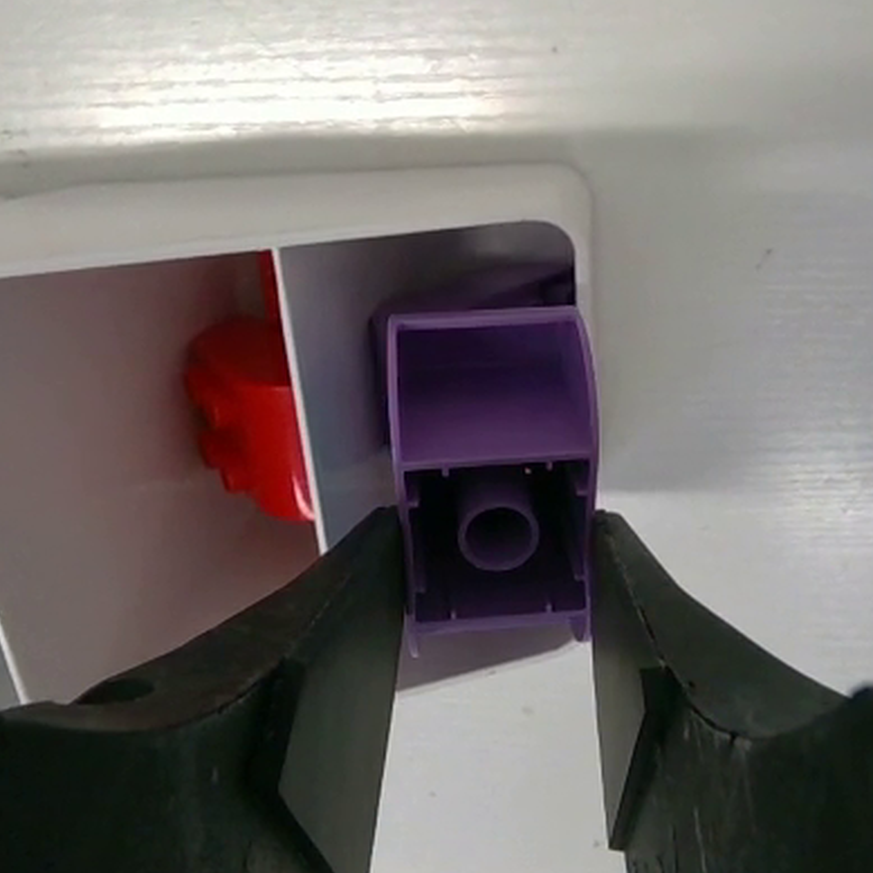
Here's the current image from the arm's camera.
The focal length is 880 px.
(1) How close are the fingertips to the purple lego at (490, 387), distance-wise? Answer in centimetres.
Solution: 2.5 cm
